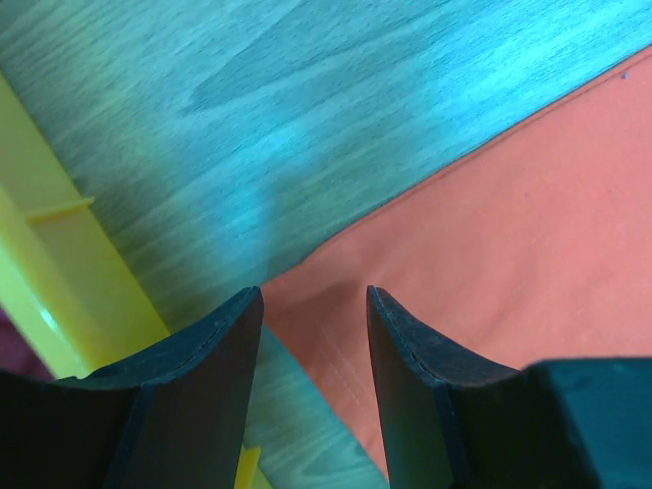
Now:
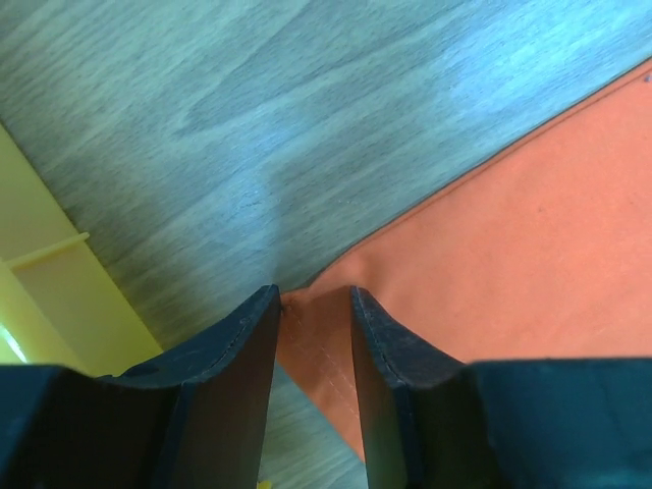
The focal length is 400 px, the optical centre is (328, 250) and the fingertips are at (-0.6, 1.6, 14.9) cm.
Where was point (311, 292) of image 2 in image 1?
[304, 267]
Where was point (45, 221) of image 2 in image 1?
[54, 186]
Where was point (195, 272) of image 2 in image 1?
[193, 245]
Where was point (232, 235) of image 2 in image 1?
[230, 210]
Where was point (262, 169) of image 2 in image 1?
[261, 148]
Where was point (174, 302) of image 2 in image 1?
[173, 273]
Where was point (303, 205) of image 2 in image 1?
[297, 183]
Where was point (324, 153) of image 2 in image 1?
[319, 135]
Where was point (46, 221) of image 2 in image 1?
[54, 186]
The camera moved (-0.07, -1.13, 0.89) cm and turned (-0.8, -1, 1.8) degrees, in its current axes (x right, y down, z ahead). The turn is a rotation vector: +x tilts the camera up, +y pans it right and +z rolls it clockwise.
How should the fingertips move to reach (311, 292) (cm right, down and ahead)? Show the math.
Match in image 1: (304, 267)
Lens distortion: small
Without the rotation = (304, 267) rotated by (0.8, 1, -1.8) degrees = (311, 262)
Parallax in y = 262 - 292 = -30 px
Pixels from centre = 262 - 250 = 12 px
Depth = (focal length × move down - pixels from centre × move ahead) / parallax = (400 × (-1.13) - 12 × 0.89) / (-30) = (-452 - 10.68) / (-30) = -462.68 / (-30) = 15.4 cm
Right of the camera = (x - centre x) × depth / focal length = (311 - 328) × 15.4 / 400 = -0.7 cm
Down from the camera = (y - centre y) × depth / focal length = (292 - 250) × 15.4 / 400 = 1.6 cm
From the fingertips = (right, down, depth) - fingertips = (-0.7, 1.6, 15.4) - (-0.6, 1.6, 14.9) = (-0.1, 0.0, 0.5) cm
Between the fingers? yes
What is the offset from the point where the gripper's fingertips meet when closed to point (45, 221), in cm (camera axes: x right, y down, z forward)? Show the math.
Match in image 1: (54, 186)
Lens distortion: small
Without the rotation = (54, 186) rotated by (0.8, 1, -1.8) degrees = (62, 190)
Parallax in y = 190 - 221 = -31 px
Pixels from centre = 190 - 250 = -60 px
Depth = (focal length × move down - pixels from centre × move ahead) / parallax = (400 × (-1.13) - (-60) × 0.89) / (-31) = (-452 - (-53.4)) / (-31) = -398.6 / (-31) = 12.9 cm
Right of the camera ≈ -9.3 cm
Down from the camera ≈ -0.9 cm
From the fingertips = (right, down, depth) - fingertips = (-9.3, -0.9, 12.9) - (-0.6, 1.6, 14.9) = (-8.7, -2.5, -2.0) cm
Between the fingers? no
